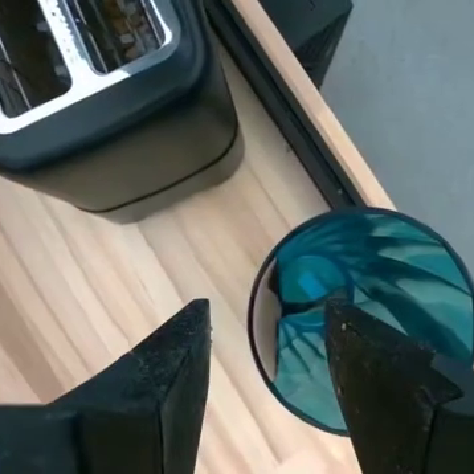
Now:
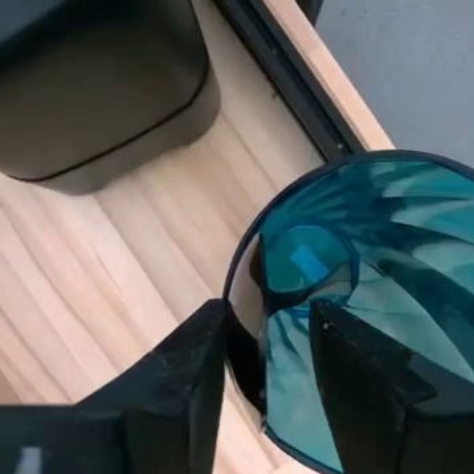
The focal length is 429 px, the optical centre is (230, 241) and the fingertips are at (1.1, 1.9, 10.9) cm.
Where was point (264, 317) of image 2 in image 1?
[278, 322]
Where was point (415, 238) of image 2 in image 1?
[397, 272]
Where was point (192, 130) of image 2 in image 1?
[221, 175]
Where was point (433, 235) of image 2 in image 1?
[412, 270]
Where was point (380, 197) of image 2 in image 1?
[370, 236]
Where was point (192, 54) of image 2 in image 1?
[226, 118]
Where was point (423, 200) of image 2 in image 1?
[405, 241]
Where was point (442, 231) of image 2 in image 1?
[420, 266]
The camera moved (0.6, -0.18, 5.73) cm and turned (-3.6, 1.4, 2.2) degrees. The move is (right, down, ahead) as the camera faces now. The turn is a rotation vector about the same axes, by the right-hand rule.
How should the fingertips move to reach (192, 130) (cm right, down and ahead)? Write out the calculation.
Match in image 1: (221, 175)
Lens distortion: small
Corrected for the turn = (221, 175) rotated by (3.6, -1.4, -2.2) degrees = (207, 148)
Shift in y = 148 - 130 = 18 px
Pixels from centre = 148 - 241 = -93 px
Depth = (focal length * move down - pixels from centre * move ahead) / shift = (429 * (-0.18) - (-93) * 5.73) / 18 = (-77.22 - (-532.89)) / 18 = 455.67 / 18 = 25.3 cm
Right of the camera = (x - centre x) * depth / focal length = (192 - 230) * 25.3 / 429 = -2.2 cm
Down from the camera = (y - centre y) * depth / focal length = (130 - 241) * 25.3 / 429 = -6.5 cm
Offset = (right, down, depth) - fingertips = (-2.2, -6.5, 25.3) - (1.1, 1.9, 10.9) = (-3.3, -8.4, 14.4) cm
Between the fingers? no
